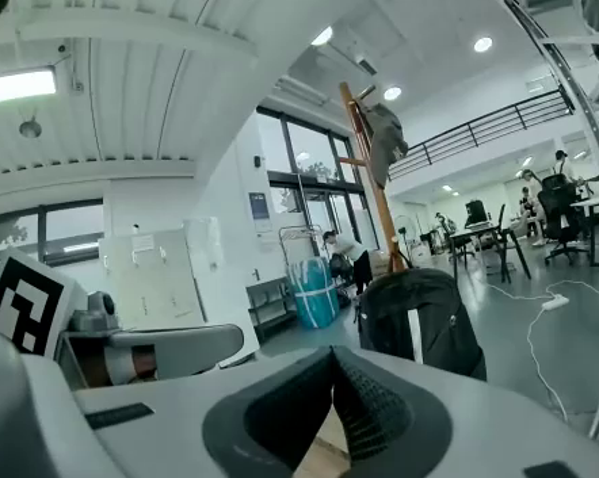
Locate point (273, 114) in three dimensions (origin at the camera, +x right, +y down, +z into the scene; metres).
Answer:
(-0.670, -2.860, 4.375)

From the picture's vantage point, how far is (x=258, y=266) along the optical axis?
9.975ft

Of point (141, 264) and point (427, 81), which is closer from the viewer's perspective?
point (141, 264)

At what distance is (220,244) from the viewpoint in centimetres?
250.5

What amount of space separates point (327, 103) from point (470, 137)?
392.3cm

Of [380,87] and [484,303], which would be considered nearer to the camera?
[484,303]

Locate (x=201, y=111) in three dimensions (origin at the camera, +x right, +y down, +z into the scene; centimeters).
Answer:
(-103.5, -129.2, 187.0)

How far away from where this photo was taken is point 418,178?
5333 millimetres

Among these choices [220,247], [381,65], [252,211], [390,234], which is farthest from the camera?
[381,65]

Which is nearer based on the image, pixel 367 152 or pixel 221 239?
pixel 367 152

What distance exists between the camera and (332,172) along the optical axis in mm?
5227

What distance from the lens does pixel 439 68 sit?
11.867 ft

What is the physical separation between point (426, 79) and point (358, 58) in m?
2.236

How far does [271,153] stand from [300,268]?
8.716 ft

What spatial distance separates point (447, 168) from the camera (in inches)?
180.46

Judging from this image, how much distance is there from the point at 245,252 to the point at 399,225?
3.789 metres

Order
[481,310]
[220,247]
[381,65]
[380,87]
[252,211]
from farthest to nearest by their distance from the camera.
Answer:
[380,87]
[381,65]
[252,211]
[220,247]
[481,310]

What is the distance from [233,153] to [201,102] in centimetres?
147.1

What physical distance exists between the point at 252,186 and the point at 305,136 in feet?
8.409

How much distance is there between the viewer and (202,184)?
2820mm

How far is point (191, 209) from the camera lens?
2.647 m

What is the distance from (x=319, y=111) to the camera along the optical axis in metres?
4.866

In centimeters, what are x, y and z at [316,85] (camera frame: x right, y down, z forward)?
(30.8, -380.3, 444.0)
